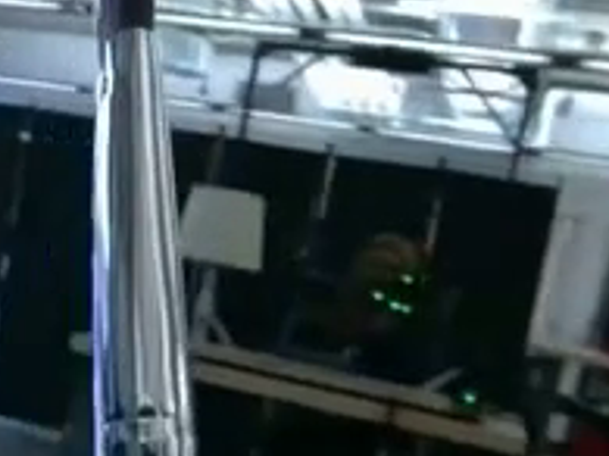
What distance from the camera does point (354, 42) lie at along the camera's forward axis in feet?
15.809

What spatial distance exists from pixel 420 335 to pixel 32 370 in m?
2.036

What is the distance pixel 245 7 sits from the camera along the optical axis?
492.6 cm

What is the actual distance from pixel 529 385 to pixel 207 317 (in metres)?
1.095

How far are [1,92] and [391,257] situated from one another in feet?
7.764

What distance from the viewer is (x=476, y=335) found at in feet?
12.001

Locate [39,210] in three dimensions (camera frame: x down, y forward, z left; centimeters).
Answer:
(-9.7, 482.8, 127.4)

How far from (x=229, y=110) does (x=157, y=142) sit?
4.461 m

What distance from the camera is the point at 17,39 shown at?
5.079 metres

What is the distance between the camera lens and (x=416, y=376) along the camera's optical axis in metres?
3.234

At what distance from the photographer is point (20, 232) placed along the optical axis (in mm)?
4827

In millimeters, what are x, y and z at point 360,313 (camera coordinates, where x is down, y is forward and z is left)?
(278, 3400, -165)

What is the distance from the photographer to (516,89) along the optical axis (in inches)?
191.54

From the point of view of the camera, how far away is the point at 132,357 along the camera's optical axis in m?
0.084

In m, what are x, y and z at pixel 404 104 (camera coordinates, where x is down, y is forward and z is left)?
(-0.534, 4.827, -0.404)

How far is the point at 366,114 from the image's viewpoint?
15.791 ft
